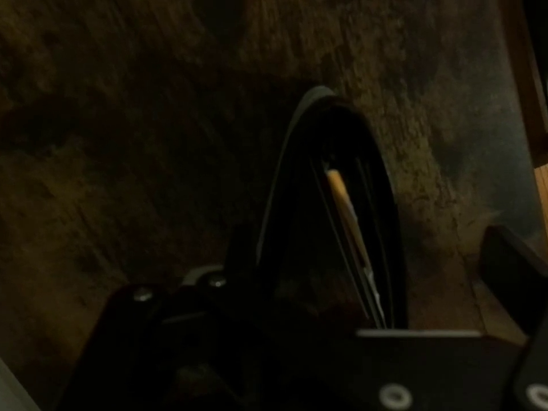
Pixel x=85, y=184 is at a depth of 9.6 inches.
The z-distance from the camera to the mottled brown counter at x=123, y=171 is 9.5 inches.
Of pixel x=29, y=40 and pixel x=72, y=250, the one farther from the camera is pixel x=72, y=250.
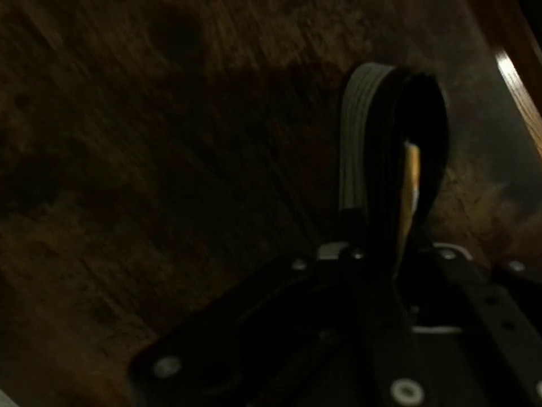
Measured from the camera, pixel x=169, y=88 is 8.8 inches away.
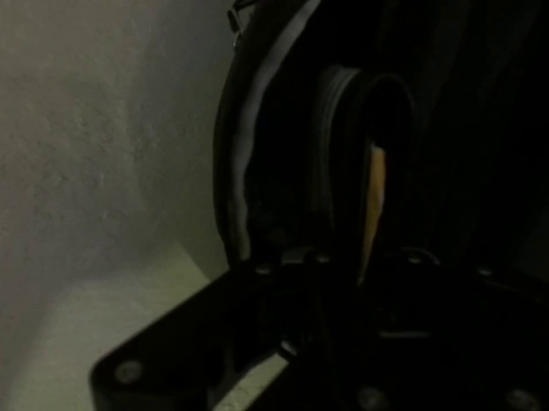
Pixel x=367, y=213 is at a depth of 5.8 inches.
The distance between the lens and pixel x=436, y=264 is 5.0 inches.
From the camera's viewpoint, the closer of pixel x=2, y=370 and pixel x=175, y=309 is pixel x=175, y=309.
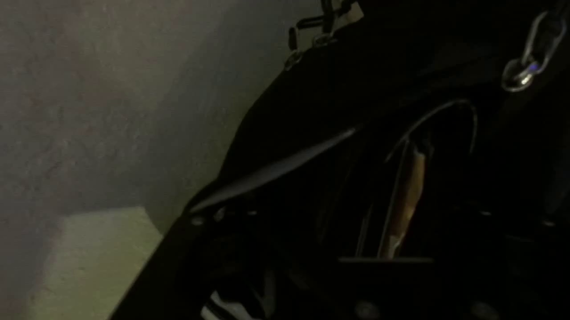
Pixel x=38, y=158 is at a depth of 4.6 inches.
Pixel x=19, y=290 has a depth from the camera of 4.3 inches.
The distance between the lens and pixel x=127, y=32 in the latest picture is 5.8 inches.
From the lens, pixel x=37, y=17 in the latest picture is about 4.8 inches away.
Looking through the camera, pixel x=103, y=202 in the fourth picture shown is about 5.2 inches away.
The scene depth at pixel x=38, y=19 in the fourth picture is 4.8 inches.
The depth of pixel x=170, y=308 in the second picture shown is 10.1 inches.
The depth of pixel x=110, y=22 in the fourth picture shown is 5.6 inches.
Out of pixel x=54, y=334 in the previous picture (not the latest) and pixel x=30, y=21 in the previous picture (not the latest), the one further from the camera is pixel x=30, y=21 in the previous picture (not the latest).
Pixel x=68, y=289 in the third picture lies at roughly 6.9 inches from the camera.
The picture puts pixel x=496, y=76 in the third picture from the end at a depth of 8.7 inches.
